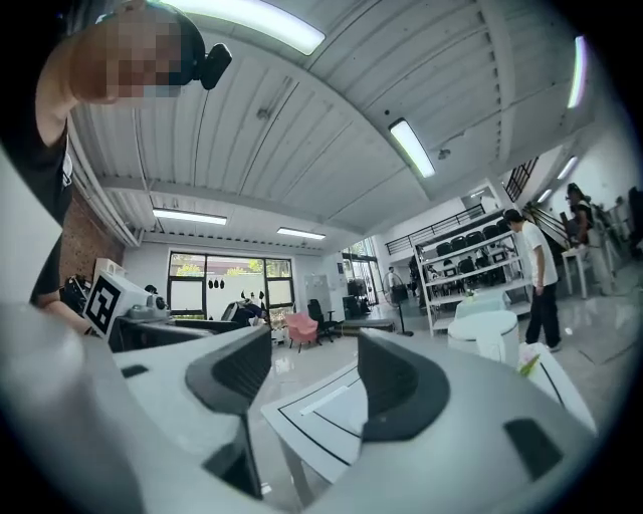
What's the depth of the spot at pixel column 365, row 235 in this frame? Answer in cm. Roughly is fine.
424 centimeters
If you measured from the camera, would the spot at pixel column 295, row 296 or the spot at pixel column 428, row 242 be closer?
the spot at pixel column 428, row 242
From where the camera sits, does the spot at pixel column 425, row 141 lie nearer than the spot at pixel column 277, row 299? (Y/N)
Y
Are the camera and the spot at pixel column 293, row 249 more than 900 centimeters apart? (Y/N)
N
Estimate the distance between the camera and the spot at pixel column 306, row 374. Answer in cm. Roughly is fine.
208 centimeters
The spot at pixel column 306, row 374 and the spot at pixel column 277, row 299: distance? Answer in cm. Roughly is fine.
285 centimeters
